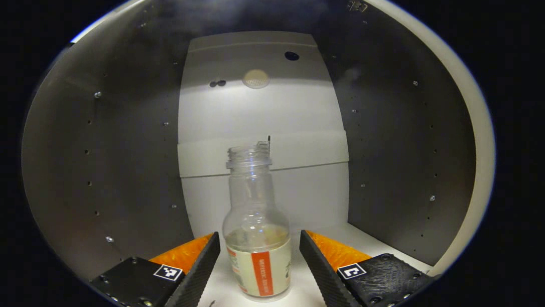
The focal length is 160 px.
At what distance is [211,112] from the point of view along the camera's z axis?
29.7 centimetres

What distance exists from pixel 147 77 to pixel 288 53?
0.321 meters

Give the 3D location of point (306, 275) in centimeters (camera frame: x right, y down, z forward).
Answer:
(5.0, 18.6, 15.4)

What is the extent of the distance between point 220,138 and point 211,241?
21.4 centimetres

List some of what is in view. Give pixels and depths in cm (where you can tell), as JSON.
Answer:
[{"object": "clear glass bottle", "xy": [257, 231]}, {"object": "pale back panel", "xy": [264, 111], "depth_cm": 30.6}]

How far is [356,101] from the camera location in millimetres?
251

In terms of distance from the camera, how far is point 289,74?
12.64 inches

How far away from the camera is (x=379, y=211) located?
0.205m

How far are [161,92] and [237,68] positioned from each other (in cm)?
17.9

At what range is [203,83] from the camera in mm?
301

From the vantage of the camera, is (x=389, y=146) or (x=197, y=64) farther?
(x=197, y=64)

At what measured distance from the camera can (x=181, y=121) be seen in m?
0.290

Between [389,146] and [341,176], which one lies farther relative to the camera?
[341,176]

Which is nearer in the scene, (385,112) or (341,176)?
(385,112)

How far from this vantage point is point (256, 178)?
0.398ft

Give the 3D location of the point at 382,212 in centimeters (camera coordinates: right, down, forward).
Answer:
(17.8, 10.2, 19.5)

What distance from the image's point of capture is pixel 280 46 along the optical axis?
0.329 meters

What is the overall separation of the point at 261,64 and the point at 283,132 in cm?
19.6
